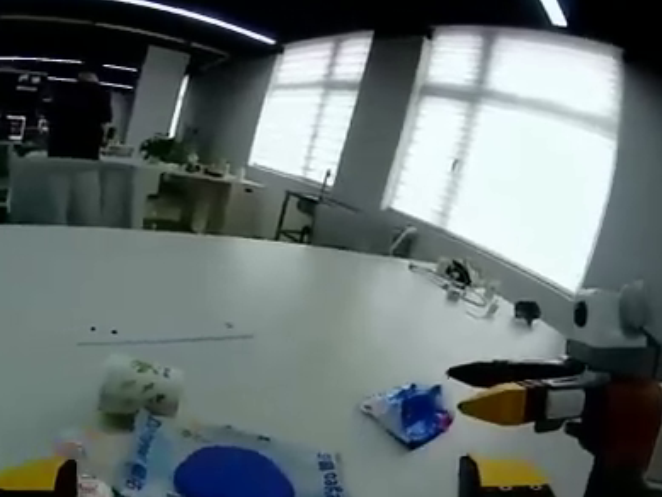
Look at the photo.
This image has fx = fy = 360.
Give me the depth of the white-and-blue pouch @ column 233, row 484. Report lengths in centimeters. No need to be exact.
26 cm
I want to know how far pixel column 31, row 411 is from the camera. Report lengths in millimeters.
240 mm
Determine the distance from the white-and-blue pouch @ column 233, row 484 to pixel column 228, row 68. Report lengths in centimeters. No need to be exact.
636 cm
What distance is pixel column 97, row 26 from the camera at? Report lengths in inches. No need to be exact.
141 in
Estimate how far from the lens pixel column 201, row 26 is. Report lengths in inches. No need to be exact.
170 in
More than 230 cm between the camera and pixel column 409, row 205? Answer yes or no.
Yes
